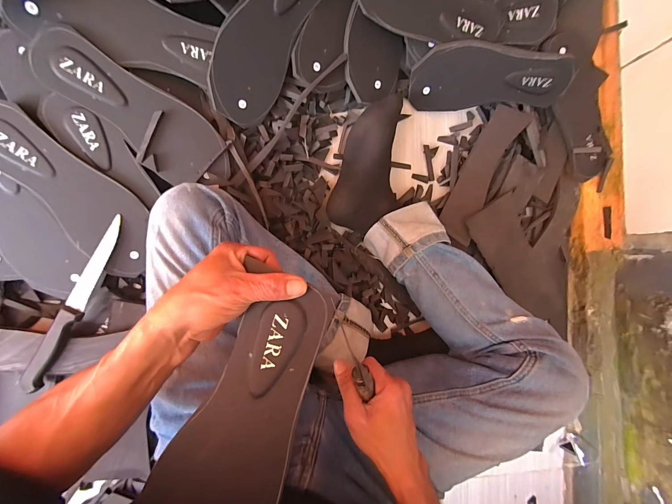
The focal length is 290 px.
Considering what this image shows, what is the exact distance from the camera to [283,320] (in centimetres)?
25.0

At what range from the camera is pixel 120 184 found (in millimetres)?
412

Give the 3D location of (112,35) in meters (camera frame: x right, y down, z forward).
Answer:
(-0.279, -0.271, 0.368)

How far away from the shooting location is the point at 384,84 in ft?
1.611

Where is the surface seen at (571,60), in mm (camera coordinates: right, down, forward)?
(356, -290, 445)

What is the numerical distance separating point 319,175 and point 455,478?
48.4 cm

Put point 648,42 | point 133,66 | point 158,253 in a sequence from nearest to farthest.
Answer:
point 158,253
point 133,66
point 648,42

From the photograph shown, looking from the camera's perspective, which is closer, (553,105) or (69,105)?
(69,105)

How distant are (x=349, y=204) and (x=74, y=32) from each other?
0.401m

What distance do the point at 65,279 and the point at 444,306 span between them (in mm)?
543

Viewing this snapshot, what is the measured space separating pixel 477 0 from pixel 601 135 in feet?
1.063

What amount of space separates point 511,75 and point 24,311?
83.0 centimetres

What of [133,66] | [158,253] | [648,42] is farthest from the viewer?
[648,42]

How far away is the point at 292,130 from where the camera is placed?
0.474 metres

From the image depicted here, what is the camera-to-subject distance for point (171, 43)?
39.0cm

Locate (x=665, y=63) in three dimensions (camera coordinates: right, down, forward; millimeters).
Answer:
(531, -303, 473)

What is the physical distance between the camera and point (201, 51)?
1.311 ft

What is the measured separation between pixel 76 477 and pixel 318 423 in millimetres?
239

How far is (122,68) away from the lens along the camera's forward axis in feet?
1.235

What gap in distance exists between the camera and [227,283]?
0.236 meters

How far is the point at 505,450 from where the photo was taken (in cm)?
37.3

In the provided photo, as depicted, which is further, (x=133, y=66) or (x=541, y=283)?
(x=541, y=283)
